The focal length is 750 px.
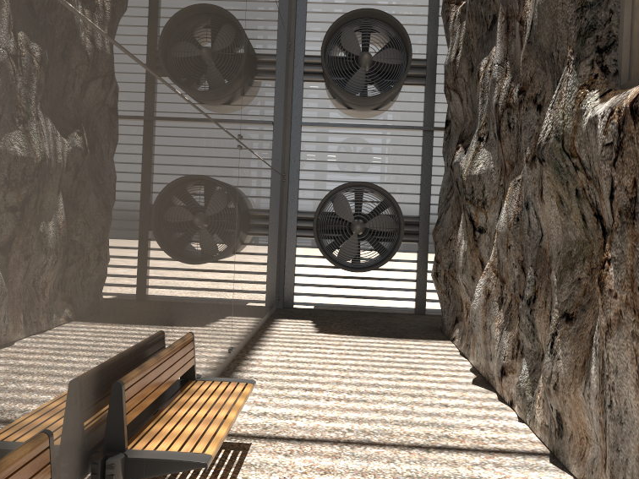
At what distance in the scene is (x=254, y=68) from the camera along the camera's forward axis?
9.37m

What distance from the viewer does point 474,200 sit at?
8.82 m

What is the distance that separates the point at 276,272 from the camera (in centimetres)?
1377

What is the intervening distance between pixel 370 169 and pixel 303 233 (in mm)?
1822

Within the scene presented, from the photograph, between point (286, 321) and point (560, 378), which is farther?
point (286, 321)

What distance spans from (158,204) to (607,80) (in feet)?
9.99

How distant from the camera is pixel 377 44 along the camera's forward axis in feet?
47.9

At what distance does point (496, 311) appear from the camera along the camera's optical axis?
25.5ft

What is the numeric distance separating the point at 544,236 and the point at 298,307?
867 cm

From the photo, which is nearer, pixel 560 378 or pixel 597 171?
pixel 597 171

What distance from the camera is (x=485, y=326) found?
7.98 meters

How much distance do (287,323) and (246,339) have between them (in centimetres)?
240

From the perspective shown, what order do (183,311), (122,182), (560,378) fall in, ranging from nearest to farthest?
(122,182) → (560,378) → (183,311)

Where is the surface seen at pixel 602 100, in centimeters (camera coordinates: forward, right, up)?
(472, 177, 88)

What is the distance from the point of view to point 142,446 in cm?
390

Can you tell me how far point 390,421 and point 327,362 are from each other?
104 inches

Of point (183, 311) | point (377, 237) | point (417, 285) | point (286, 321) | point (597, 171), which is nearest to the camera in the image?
point (597, 171)

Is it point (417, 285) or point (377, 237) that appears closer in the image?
point (377, 237)

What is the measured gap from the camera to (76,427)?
11.7 ft

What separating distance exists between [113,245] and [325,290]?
10844 millimetres

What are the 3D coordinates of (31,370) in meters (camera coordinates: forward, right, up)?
(3.00, -1.16, -0.53)

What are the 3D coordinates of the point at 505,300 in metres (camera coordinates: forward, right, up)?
(7.62, 1.88, -0.61)

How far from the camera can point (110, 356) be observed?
13.2ft
